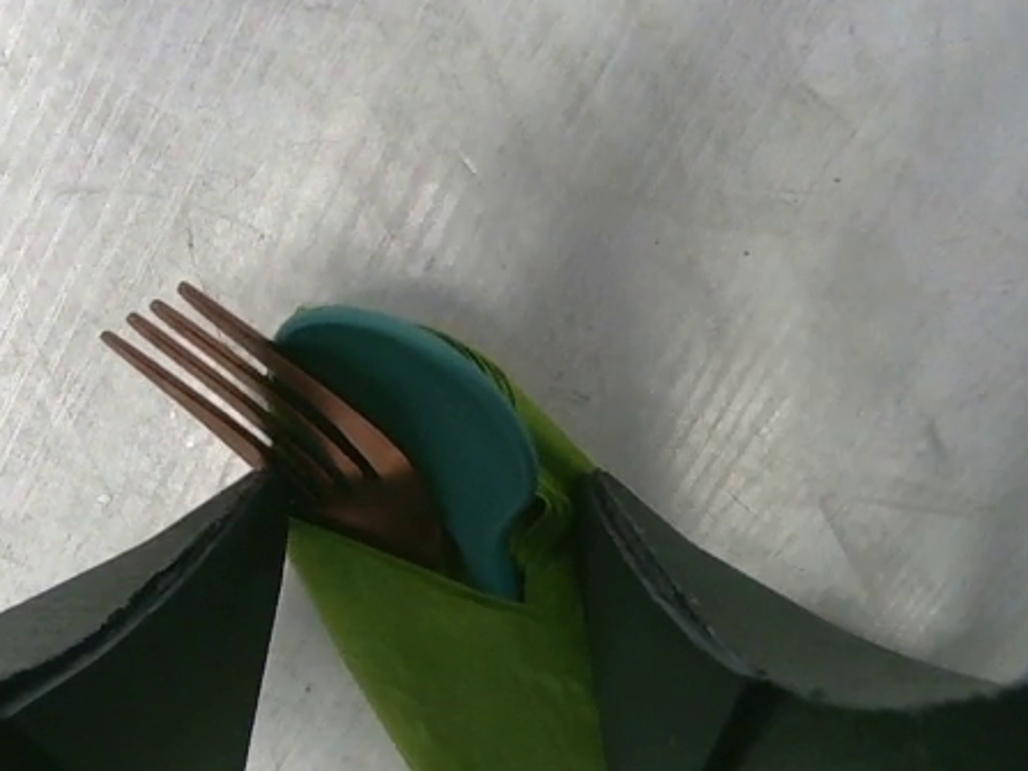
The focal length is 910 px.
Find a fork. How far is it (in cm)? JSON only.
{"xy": [277, 415], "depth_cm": 14.3}
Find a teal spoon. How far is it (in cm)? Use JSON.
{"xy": [389, 364], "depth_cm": 13.4}
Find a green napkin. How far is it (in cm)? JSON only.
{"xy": [477, 680], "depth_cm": 14.6}
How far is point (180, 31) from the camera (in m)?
0.142
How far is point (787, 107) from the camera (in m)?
0.138
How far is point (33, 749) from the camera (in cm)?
6.5
